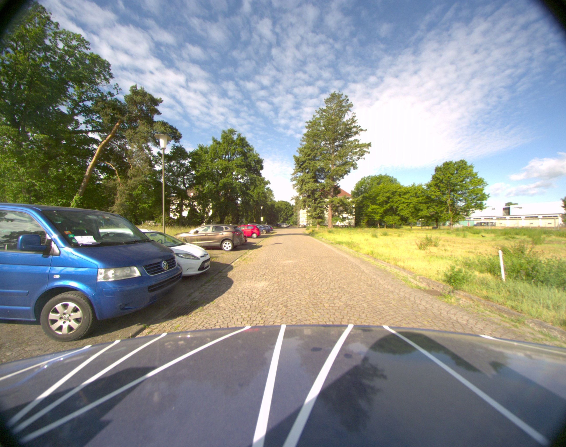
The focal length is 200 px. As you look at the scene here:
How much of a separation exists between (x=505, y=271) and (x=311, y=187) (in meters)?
37.9

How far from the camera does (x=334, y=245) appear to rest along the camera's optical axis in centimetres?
1538

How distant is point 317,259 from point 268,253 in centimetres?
307

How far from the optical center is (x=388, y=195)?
45077 mm

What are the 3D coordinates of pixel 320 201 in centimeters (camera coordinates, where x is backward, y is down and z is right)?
(-4366, -524, 791)

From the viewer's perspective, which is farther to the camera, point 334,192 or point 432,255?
point 334,192

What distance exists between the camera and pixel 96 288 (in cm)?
274

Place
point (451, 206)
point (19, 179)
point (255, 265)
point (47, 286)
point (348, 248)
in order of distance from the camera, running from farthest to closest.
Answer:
point (451, 206) > point (19, 179) > point (348, 248) > point (255, 265) > point (47, 286)

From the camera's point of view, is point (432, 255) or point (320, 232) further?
point (320, 232)

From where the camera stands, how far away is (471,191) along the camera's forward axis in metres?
28.7

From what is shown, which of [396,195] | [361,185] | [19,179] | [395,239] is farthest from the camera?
[361,185]

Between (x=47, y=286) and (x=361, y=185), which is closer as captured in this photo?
(x=47, y=286)

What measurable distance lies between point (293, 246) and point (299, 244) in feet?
6.15

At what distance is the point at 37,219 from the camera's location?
9.78 feet

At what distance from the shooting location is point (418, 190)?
135 feet

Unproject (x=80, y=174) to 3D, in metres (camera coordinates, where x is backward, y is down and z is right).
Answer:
(-25.02, -6.43, -25.67)

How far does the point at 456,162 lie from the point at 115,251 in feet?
139

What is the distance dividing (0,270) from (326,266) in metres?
7.72

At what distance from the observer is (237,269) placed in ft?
25.9

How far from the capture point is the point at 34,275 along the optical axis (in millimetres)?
2636

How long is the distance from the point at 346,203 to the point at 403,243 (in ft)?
80.9

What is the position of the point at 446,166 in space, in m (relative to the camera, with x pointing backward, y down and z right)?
(-31.18, -9.33, 25.50)

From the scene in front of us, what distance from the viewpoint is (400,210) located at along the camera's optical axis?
1646 inches
